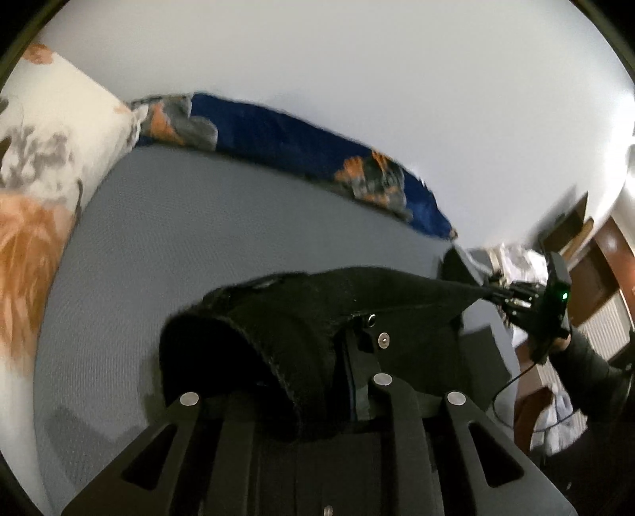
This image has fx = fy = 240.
Is a grey mattress in the frame?
Answer: yes
How far away does pixel (498, 314) sit from the point where this was shot? Reply in plain English.
Answer: That's 0.717 m.
Check: pixel (243, 260) nearer than 0.1 m to camera?
Answer: no
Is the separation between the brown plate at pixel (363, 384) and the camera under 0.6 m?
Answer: I'd need a view that shows the brown plate, and this one doesn't.
